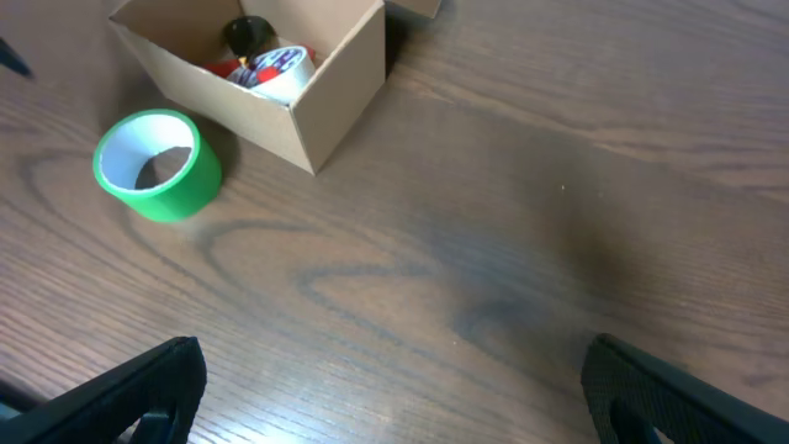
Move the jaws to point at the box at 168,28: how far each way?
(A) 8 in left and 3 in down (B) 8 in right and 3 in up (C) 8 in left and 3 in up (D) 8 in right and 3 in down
(C)
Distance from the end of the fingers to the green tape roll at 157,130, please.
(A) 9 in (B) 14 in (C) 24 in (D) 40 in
(B)
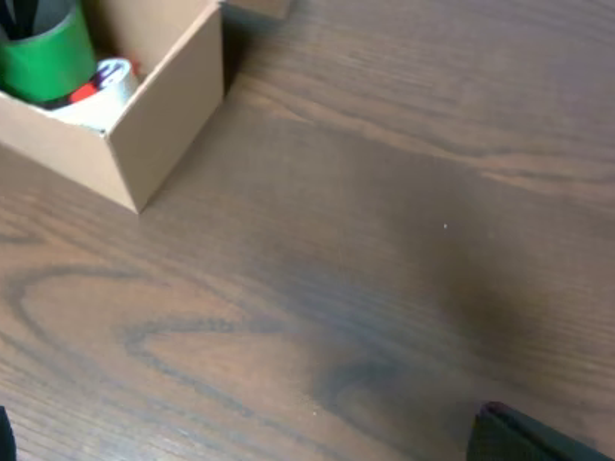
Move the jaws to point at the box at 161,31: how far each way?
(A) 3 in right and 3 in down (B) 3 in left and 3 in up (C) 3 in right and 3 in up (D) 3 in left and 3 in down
(B)
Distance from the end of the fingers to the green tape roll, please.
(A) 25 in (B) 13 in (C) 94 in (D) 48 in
(B)
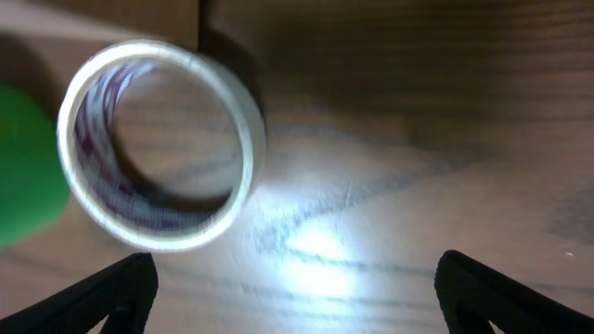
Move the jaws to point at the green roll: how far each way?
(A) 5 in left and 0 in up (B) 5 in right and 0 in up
(A)
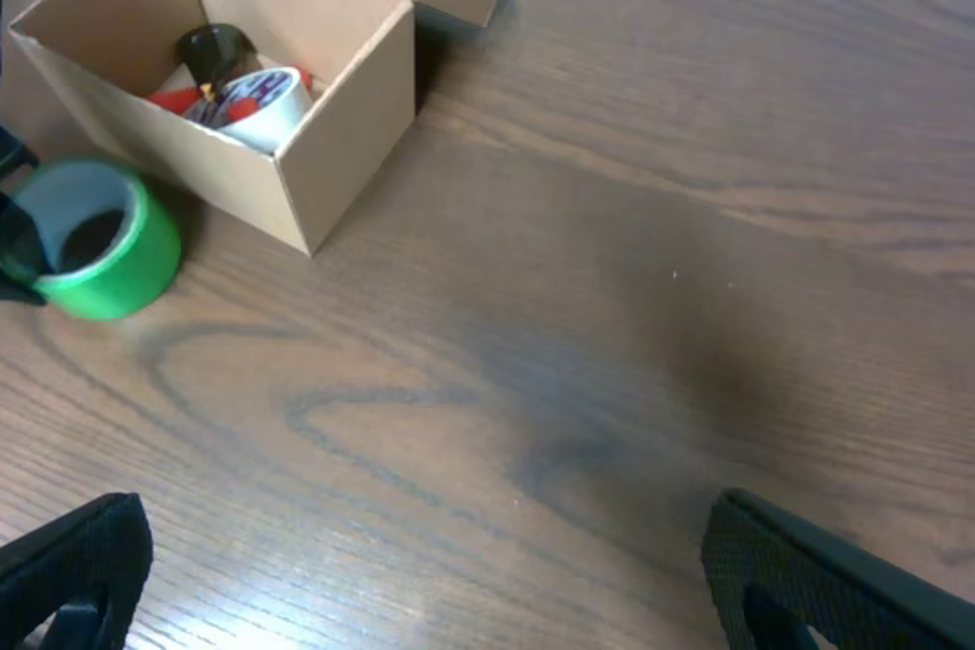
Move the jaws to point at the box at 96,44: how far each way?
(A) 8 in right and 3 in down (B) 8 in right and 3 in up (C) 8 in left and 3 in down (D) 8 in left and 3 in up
(D)
